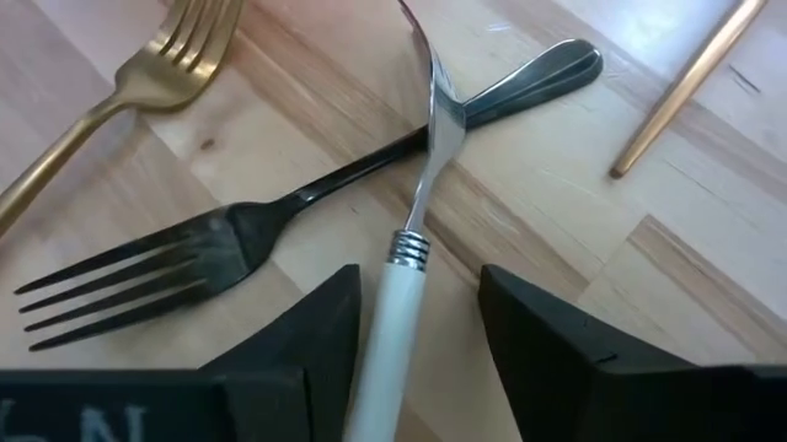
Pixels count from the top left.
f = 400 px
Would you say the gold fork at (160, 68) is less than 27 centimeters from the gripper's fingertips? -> yep
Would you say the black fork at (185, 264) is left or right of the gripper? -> left
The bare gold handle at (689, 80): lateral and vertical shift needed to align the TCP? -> 8.4 centimeters to the right, 5.2 centimeters up
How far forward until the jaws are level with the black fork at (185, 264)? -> approximately 0.6 centimeters
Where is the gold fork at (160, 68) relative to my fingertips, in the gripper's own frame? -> 8.9 centimeters to the left, 5.6 centimeters up, 4.7 centimeters forward
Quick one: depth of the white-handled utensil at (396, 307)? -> approximately 9.8 centimeters
